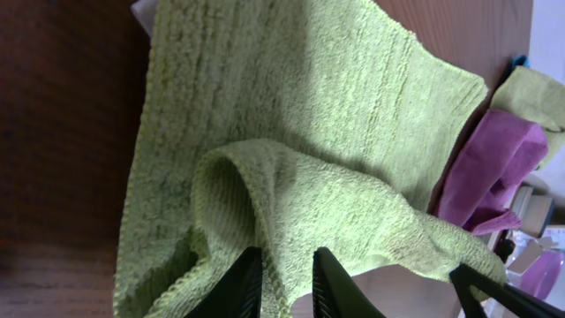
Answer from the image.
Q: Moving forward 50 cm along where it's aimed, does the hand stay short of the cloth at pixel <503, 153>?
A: no
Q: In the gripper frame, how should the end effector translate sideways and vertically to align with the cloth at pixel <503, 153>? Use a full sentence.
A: In the end effector's frame, pointing the fingers straight at the cloth at pixel <503, 153> calls for a shift of 25.5 cm to the right and 6.6 cm down.
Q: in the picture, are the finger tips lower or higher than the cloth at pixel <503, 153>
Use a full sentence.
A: In the picture, the finger tips appear lower than the cloth at pixel <503, 153>.
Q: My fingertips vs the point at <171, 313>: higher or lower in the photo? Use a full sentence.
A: In the photo, the fingertips appear higher than the point at <171, 313>.
